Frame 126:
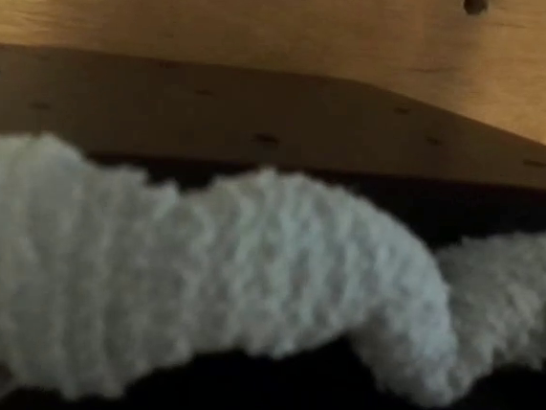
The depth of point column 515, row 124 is 274 mm.
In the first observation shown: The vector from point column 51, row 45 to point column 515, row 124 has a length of 169 mm.
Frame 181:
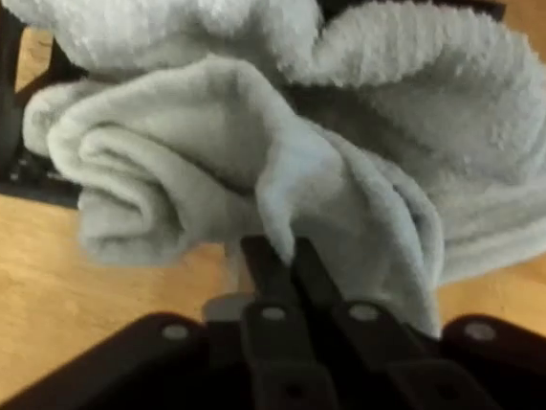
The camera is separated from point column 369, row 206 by 171 mm.
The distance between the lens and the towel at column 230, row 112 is 176 mm.
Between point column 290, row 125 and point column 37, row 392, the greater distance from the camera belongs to point column 290, row 125.
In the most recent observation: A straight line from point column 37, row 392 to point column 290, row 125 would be 90 mm long.
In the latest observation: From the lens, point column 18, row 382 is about 359 mm away.
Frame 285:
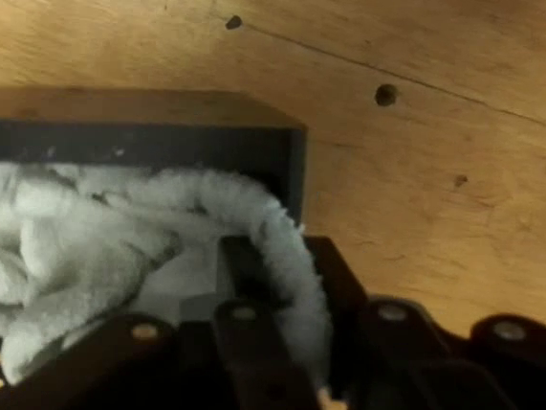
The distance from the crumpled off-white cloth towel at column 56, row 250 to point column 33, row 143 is 33 mm.
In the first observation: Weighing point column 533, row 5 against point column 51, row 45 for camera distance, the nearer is point column 51, row 45.
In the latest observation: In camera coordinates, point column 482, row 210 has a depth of 319 mm.
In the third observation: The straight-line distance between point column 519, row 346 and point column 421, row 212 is 193 mm.
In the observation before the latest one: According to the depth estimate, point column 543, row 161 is 192 mm from the camera.
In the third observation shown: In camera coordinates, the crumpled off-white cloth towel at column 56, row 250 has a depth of 174 mm.
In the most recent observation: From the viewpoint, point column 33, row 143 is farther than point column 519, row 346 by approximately 29 mm.
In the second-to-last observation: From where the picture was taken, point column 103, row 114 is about 177 mm away.
